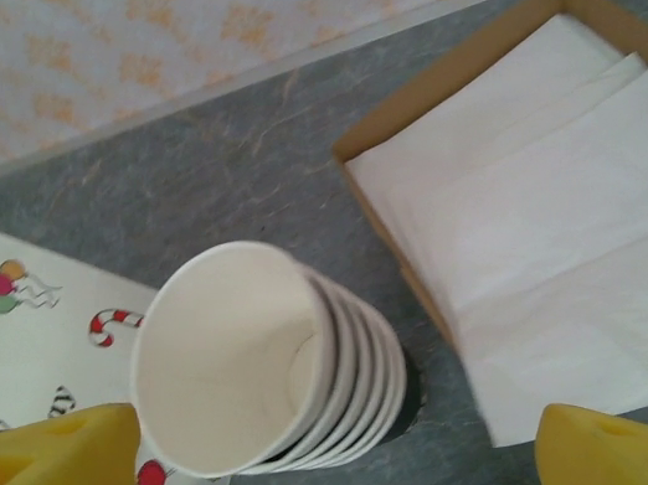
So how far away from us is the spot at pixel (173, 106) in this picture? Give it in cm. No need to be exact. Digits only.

59

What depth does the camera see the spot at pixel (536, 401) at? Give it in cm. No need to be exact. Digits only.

23

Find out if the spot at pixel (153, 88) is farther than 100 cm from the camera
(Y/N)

N

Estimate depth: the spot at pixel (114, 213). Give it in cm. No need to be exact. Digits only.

54

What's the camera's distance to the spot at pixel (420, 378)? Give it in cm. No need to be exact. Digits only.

33

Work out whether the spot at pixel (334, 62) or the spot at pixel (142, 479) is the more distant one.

spot at pixel (334, 62)

